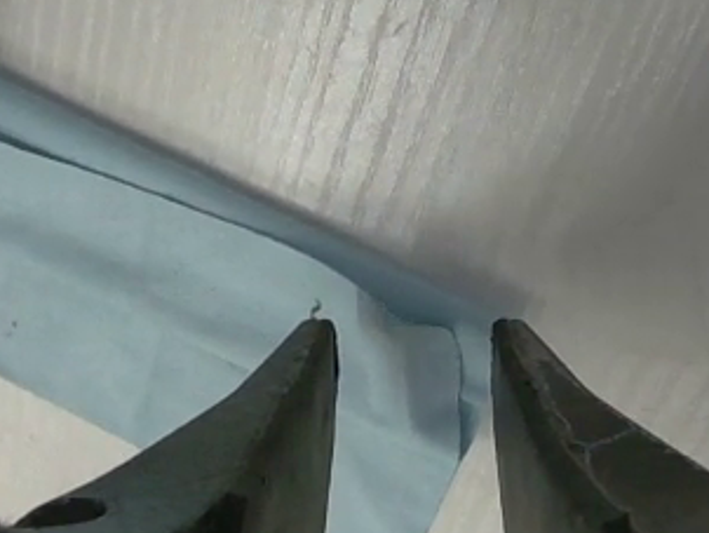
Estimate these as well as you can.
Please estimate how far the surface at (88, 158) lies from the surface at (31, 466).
~8.5 cm
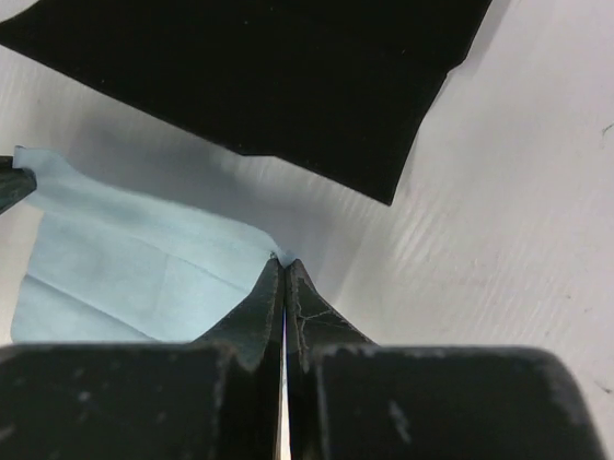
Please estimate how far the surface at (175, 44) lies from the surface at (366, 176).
~9.1 cm
